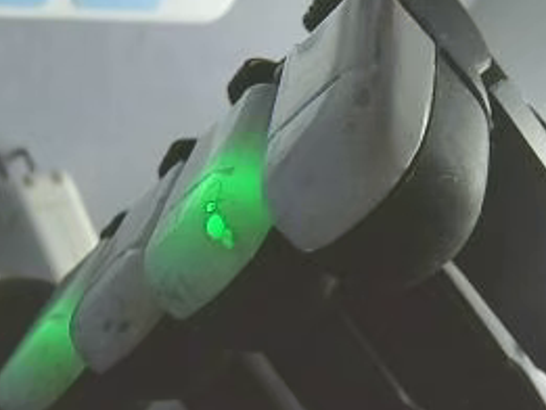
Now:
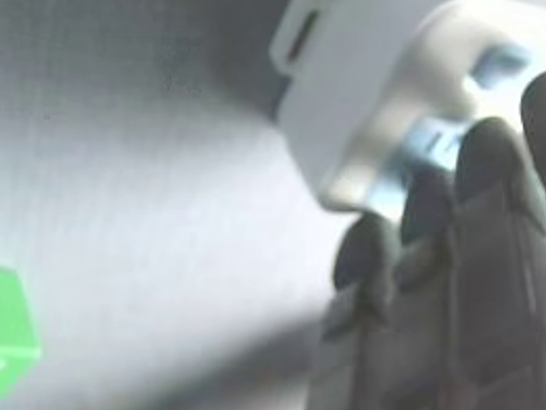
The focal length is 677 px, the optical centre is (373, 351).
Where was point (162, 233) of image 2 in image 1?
out of view
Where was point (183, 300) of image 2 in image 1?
out of view
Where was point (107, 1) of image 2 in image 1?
out of view
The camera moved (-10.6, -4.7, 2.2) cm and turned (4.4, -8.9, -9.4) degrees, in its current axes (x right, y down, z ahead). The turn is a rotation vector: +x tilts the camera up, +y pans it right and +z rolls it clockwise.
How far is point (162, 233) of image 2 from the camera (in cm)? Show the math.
In image 1: out of view, so can't triangulate
Depth ≈ 20.5 cm
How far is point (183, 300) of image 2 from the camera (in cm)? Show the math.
In image 1: out of view, so can't triangulate
Depth ≈ 23.9 cm
